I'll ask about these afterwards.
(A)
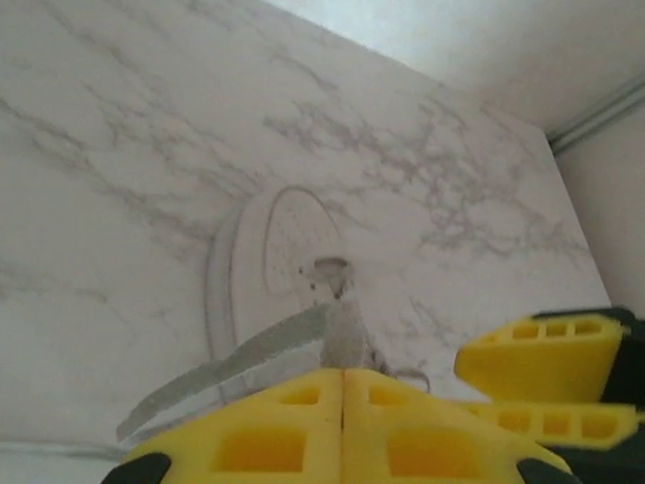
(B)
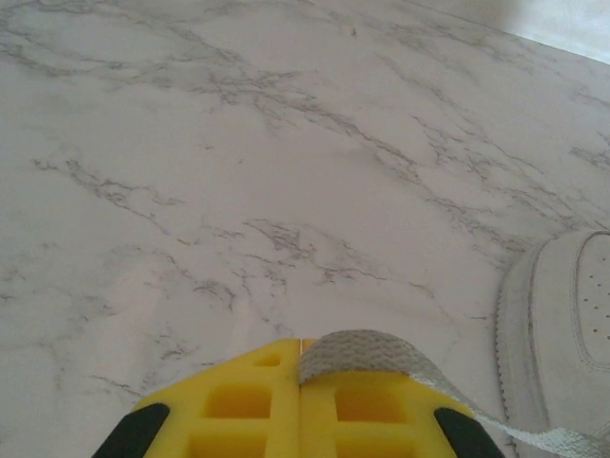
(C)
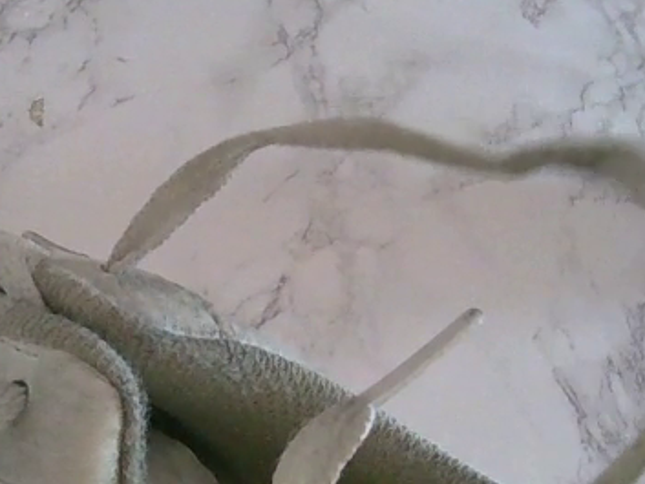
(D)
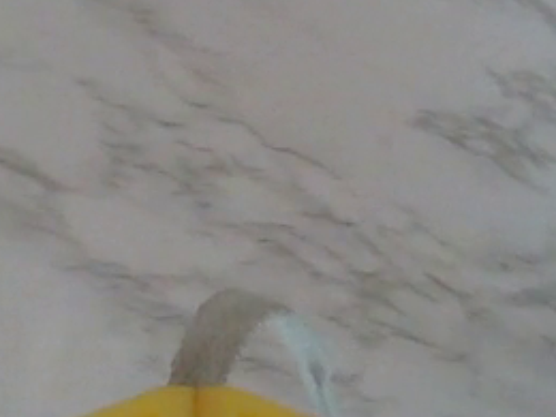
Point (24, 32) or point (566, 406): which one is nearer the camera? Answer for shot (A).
point (566, 406)
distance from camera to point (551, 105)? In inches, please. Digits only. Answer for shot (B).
16.4
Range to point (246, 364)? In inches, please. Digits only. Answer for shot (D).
13.0
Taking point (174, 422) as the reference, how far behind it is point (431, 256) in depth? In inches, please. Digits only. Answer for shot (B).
9.0
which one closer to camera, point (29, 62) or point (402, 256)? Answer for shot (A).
point (29, 62)
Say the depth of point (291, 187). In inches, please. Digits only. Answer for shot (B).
11.6
